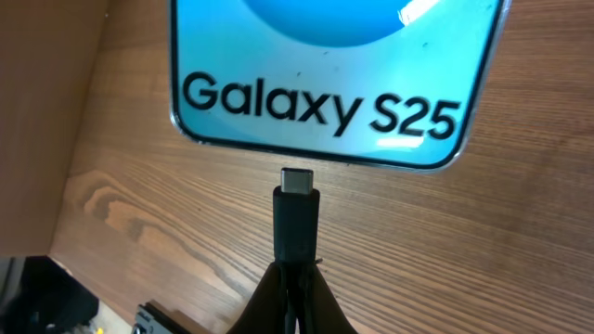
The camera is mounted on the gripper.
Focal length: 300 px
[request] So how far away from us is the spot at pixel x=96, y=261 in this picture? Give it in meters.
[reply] Approx. 0.609 m.
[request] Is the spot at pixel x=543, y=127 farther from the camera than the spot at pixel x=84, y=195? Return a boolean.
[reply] False
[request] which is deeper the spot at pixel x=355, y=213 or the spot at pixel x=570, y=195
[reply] The spot at pixel x=355, y=213.
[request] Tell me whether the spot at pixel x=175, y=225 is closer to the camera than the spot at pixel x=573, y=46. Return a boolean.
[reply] False
